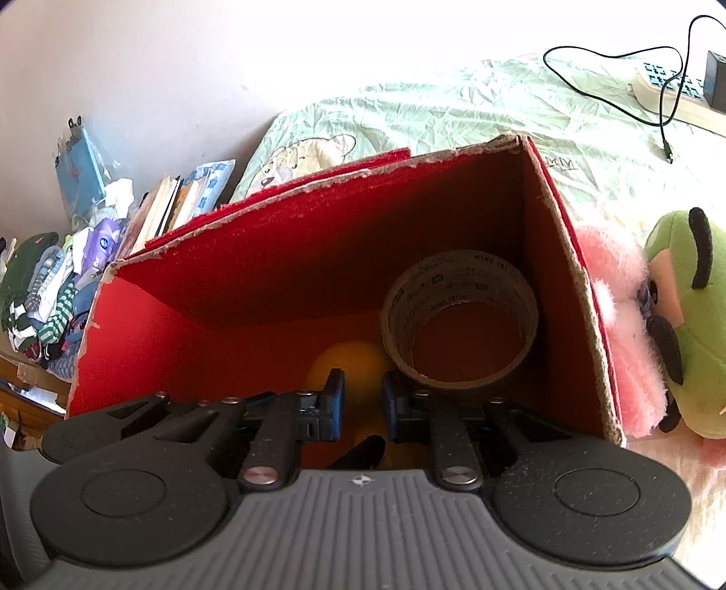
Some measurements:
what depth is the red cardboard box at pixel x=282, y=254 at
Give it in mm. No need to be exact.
199
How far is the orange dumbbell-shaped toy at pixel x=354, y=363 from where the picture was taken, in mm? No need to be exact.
182
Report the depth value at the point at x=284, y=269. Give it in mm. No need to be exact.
212
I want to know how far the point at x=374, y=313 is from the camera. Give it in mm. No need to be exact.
254
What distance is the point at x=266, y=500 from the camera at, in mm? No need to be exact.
48
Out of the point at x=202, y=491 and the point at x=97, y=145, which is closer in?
point at x=202, y=491
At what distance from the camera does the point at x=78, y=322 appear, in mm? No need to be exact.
495
